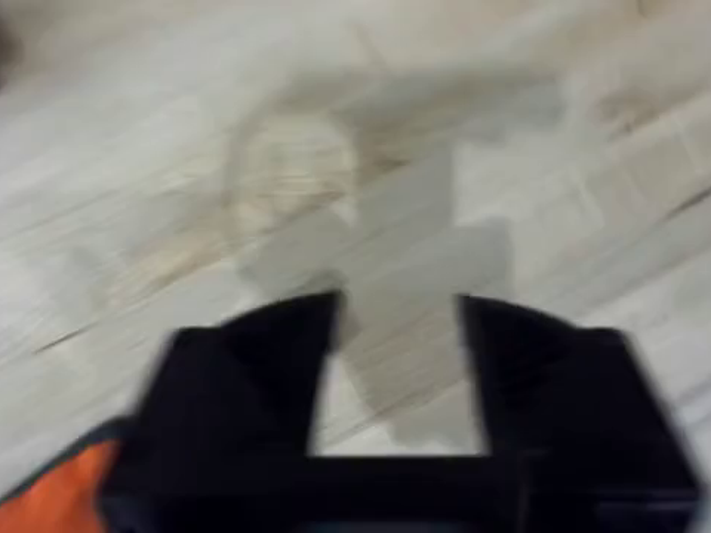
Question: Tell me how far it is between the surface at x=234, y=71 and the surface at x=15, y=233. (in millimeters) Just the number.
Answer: 158

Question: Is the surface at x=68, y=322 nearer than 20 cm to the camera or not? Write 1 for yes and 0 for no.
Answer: 0

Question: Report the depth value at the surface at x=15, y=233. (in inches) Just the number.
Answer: 13

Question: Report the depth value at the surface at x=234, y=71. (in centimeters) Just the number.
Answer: 32

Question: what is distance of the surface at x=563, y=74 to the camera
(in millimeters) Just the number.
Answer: 322

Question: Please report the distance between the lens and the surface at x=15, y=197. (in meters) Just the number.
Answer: 0.32

